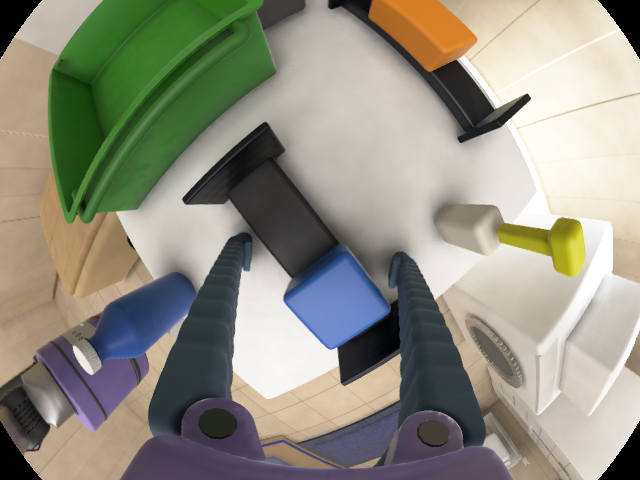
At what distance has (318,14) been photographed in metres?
0.245

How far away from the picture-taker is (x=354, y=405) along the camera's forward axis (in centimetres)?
135.8

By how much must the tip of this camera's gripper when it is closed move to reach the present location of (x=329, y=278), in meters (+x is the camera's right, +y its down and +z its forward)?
(0.007, 0.013, -0.082)

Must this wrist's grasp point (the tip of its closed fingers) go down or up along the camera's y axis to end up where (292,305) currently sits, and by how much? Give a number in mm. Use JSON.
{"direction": "down", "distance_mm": 44}

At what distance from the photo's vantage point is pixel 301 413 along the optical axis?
4.520 ft

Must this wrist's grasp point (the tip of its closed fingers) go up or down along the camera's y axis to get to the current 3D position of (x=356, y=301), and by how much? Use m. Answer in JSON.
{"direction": "down", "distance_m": 0.039}

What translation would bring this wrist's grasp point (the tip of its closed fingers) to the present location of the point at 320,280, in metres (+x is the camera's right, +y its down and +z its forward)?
(-0.002, 0.015, -0.081)

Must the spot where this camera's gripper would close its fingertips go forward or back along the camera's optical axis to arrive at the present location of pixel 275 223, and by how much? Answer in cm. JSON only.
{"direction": "back", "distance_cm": 3.0}

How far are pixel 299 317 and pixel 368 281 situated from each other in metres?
0.083

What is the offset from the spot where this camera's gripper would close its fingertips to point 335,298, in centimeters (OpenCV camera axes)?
(1.4, 3.5, -7.8)

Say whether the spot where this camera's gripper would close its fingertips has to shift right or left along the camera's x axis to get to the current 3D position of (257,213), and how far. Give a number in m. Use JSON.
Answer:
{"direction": "left", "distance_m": 0.081}

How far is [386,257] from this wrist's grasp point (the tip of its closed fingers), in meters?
0.094

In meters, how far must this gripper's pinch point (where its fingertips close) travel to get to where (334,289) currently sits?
0.085

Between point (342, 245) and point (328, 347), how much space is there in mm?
120

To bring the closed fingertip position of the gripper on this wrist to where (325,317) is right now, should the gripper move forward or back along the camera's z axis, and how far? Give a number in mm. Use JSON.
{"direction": "back", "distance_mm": 75}

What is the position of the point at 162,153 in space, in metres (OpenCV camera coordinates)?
(-0.225, -0.123, 0.243)

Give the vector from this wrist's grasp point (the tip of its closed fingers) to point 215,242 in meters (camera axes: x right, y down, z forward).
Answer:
(-0.159, -0.022, 0.006)

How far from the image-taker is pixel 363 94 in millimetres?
272

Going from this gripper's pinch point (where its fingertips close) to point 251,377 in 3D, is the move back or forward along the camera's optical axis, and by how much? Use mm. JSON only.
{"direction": "forward", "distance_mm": 44}

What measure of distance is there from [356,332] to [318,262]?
9.2 centimetres
